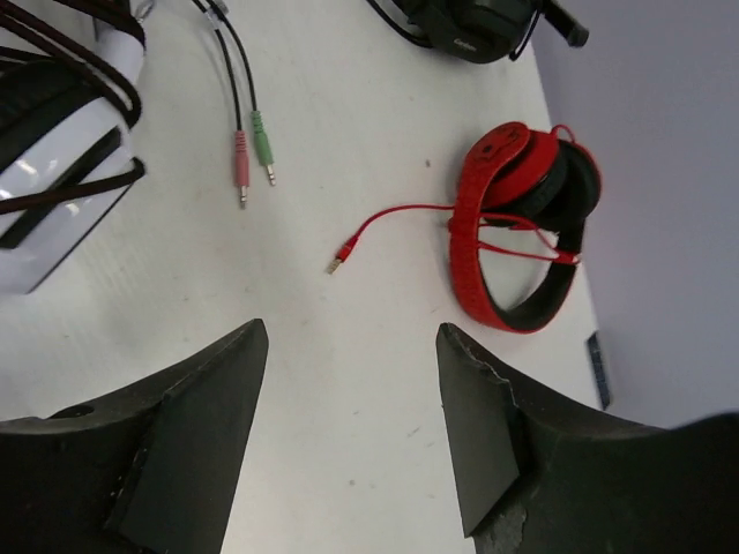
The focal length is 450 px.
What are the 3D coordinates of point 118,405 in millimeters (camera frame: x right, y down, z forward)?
(-44, 21, 79)

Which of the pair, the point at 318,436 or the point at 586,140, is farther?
the point at 586,140

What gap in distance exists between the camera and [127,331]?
0.246m

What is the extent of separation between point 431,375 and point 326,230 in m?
0.157

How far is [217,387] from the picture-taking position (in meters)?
0.104

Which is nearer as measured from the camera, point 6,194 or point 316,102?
point 6,194

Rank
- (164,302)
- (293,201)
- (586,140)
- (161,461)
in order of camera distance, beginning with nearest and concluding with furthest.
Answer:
(161,461) < (164,302) < (293,201) < (586,140)

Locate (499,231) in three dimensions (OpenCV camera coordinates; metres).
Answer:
(0.128, -0.052, 0.446)

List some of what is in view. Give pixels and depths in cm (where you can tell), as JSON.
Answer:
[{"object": "loose red cable", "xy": [348, 247]}, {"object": "white earcup", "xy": [58, 174], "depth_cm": 15.1}]

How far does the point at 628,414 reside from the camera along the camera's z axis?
0.605 meters

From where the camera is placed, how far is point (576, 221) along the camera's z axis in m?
0.423

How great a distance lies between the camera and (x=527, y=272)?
0.476 meters

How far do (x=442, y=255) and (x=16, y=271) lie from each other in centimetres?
30.9

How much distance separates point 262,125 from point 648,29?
1.256ft

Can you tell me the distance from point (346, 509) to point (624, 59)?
0.490 metres

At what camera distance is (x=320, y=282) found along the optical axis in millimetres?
323

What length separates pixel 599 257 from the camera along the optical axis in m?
0.547

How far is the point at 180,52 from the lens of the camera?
266mm
